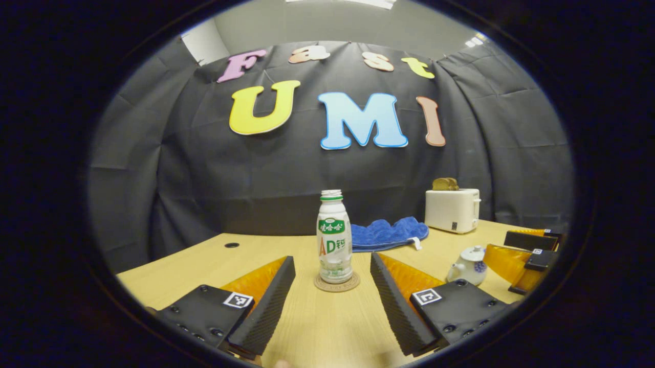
**Question:** Tell me how far it is between pixel (342,160) and the coaster near (337,288). Give it in cm. Reply in plain English.
**Answer:** Estimated: 45.5 cm.

**Question:** what is distance of pixel (365,104) to the camera
Give it in cm. Reply in plain English.
**Answer:** Around 56.9 cm.

**Question:** depth of the bottle near (335,239) relative to pixel (404,288), how much more
Give it in cm. Reply in plain English.
**Answer:** 16.5 cm.

